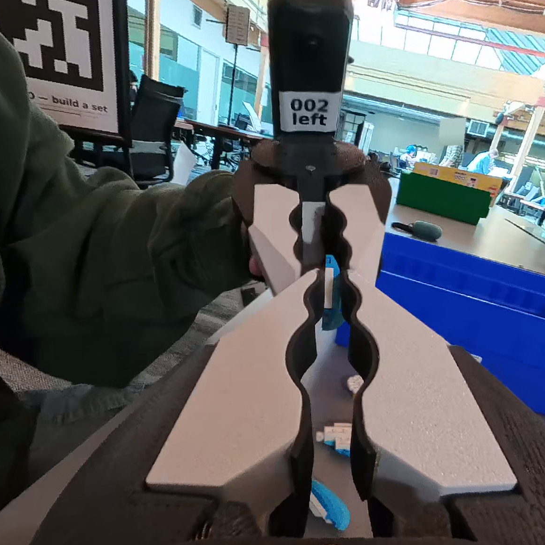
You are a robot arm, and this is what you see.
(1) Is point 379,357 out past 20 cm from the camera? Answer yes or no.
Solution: No
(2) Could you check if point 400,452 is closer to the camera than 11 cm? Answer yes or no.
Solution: Yes
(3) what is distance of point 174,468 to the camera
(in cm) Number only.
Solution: 6.8
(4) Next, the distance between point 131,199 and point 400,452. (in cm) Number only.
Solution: 32.7
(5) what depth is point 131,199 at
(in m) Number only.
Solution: 0.347
